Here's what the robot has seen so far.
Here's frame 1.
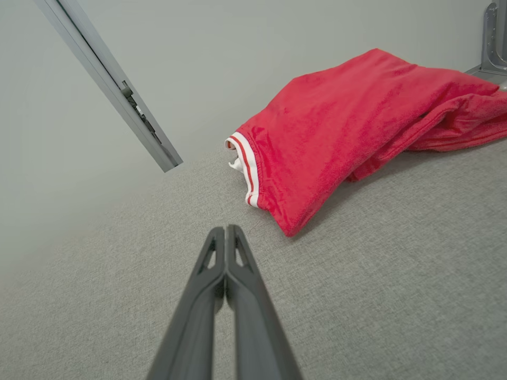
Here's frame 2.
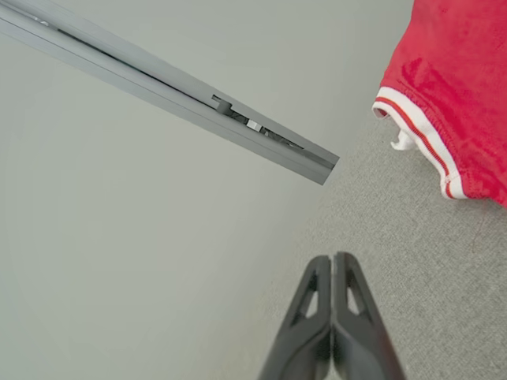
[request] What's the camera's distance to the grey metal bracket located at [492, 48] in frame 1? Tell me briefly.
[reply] Its depth is about 77.3cm.
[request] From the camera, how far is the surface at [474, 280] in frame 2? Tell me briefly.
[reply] It's about 18.2cm away.
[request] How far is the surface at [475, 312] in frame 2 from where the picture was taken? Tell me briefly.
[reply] About 17.3cm.
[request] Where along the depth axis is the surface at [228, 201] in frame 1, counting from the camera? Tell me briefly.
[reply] Roughly 27.5cm from the viewpoint.
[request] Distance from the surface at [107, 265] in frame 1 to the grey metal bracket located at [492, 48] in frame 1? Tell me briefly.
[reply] roughly 109.4cm
